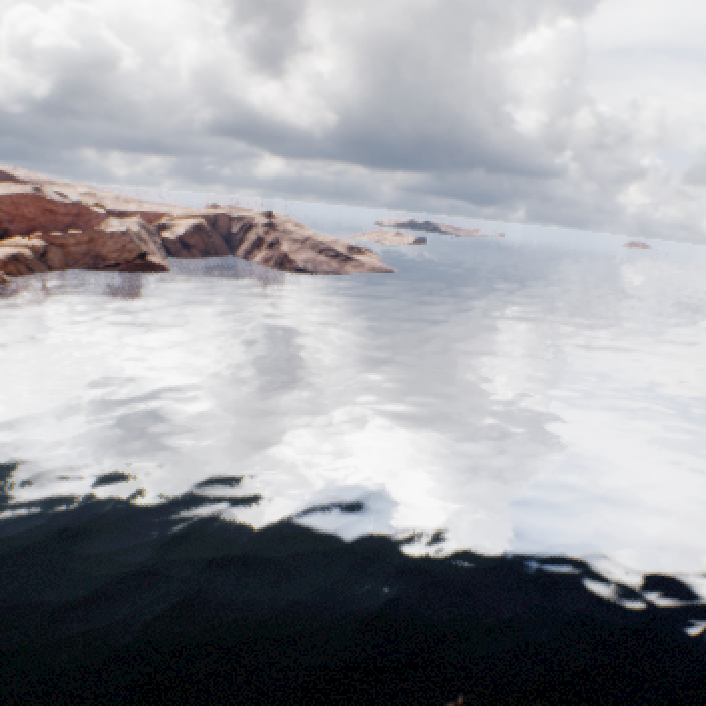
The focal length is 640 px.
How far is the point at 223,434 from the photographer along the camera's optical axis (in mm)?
51769

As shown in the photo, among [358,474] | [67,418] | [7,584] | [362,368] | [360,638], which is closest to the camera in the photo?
[360,638]

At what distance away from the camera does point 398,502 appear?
41931mm

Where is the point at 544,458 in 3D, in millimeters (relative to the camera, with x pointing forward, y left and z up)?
(50368, -15639, -8633)

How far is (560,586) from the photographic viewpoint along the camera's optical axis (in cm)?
3323

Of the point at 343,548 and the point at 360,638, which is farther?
the point at 343,548

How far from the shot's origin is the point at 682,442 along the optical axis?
55.6 metres

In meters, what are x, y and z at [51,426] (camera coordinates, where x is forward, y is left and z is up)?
(51.49, 22.67, -5.76)

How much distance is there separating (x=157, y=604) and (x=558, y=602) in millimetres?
19969

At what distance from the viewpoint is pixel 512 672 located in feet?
88.2

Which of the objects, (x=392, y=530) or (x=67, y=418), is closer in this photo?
(x=392, y=530)

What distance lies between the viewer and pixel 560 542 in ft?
124

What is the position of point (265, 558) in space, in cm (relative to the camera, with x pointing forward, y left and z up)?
(3505, 464, -1127)

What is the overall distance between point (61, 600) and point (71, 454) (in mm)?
17264

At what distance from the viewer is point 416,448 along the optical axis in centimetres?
5094

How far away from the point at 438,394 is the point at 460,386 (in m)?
4.20

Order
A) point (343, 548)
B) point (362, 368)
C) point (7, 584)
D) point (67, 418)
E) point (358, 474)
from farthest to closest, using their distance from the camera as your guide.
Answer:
point (362, 368)
point (67, 418)
point (358, 474)
point (343, 548)
point (7, 584)

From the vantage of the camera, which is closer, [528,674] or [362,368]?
[528,674]

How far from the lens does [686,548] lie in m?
37.6

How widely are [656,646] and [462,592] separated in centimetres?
980

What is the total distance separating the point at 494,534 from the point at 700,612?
12.2m

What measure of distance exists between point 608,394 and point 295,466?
39.6 metres

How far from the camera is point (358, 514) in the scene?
40172 mm
